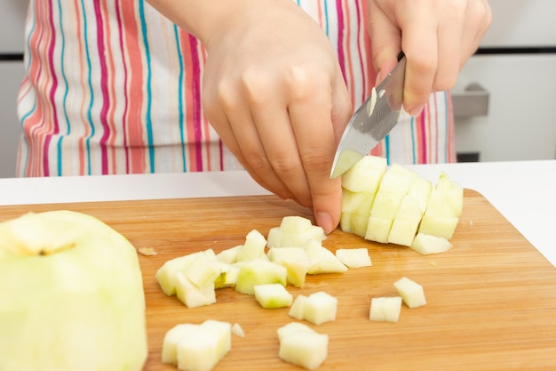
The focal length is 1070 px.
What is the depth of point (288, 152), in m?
0.603
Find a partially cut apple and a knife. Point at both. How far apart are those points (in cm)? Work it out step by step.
Partially cut apple: pixel (398, 204), depth ≈ 61.4 cm
Knife: pixel (371, 120), depth ≈ 62.5 cm
Offset in the image plane ≈ 5.1 cm
Depth offset = 62.5 - 61.4 = 1.1 cm
Distance = √(offset in the image plane² + depth offset²) = √(5.1² + 1.1²) = 5.2 cm
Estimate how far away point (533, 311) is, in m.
0.542
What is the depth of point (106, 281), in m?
0.470
